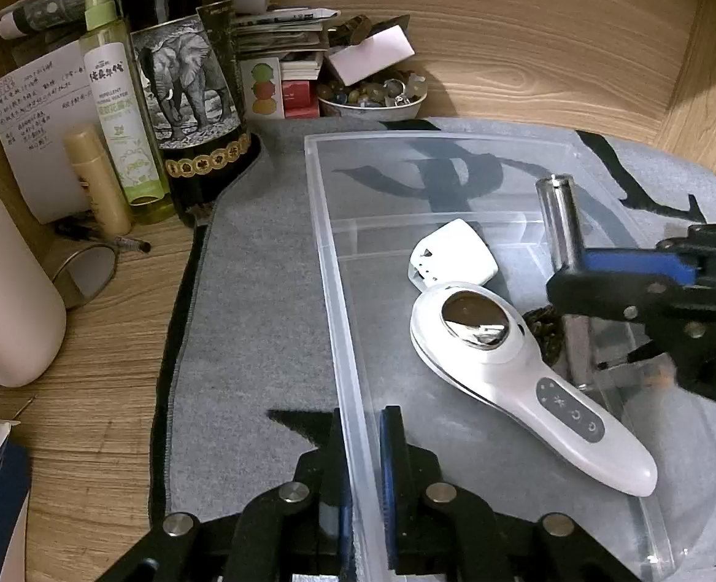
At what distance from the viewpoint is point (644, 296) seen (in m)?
0.100

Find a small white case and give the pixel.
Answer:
(454, 252)

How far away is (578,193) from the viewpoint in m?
0.197

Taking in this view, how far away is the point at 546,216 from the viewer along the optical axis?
0.134 metres

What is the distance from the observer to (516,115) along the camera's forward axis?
41.8 centimetres

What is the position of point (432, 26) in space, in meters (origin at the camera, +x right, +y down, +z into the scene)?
(0.077, -0.292, 0.332)

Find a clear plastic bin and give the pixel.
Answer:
(329, 269)

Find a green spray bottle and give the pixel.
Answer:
(116, 100)

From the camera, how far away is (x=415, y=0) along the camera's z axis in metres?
0.309

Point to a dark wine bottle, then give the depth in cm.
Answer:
(186,62), 17.3 cm

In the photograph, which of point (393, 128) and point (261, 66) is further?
point (393, 128)

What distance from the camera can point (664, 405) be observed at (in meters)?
0.163

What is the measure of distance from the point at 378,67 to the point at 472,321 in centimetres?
26.2

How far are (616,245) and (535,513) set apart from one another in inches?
5.68

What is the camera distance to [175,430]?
0.532 feet

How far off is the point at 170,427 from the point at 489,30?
47.0 centimetres

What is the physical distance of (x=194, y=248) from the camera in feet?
0.821

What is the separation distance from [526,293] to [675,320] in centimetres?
13.0

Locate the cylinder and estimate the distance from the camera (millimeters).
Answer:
[555,214], 130 millimeters

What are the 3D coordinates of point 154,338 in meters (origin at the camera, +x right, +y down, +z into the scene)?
(-0.126, 0.027, 0.208)

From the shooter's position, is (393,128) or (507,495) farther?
(393,128)
